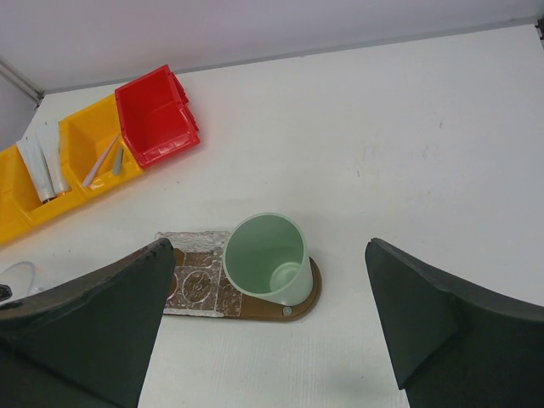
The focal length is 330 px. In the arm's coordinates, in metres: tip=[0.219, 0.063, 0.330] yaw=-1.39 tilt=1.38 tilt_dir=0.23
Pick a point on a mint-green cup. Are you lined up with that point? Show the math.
Mint-green cup: at (265, 254)
Going straight down, the gripper lands at: (336, 332)
Gap right in the image ≈ -0.071 m
Gap up in the image ≈ 0.084 m
Image right, in the arm's axes = (cos(yaw), sin(yaw)) = (cos(-1.39), sin(-1.39)) = (0.180, -0.984)
Image up, in the arm's axes = (-sin(yaw), cos(yaw)) = (0.984, 0.180)
Move = gap right × image right + gap up × image up = -0.071 × (0.180, -0.984) + 0.084 × (0.984, 0.180) = (0.070, 0.085) m
New position = tip + move = (0.219, 0.063) + (0.070, 0.085) = (0.289, 0.148) m
Length of the move = √(0.070² + 0.085²) = 0.110 m
Lined up (within 0.02 m)? 0.110 ≥ 0.02, so no
